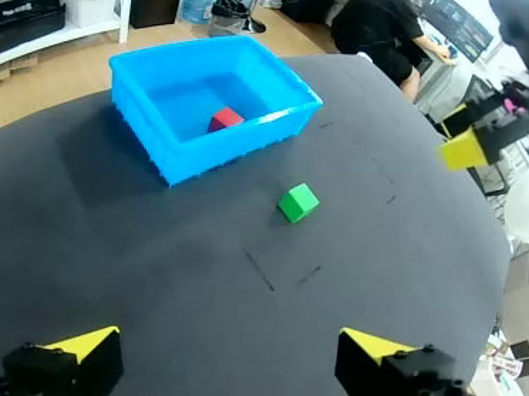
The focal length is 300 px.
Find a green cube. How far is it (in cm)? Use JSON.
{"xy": [296, 203], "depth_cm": 32.4}
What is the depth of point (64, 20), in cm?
118.8
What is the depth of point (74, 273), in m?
0.249
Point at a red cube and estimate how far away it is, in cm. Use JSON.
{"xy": [225, 118], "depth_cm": 34.3}
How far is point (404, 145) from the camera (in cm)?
52.0
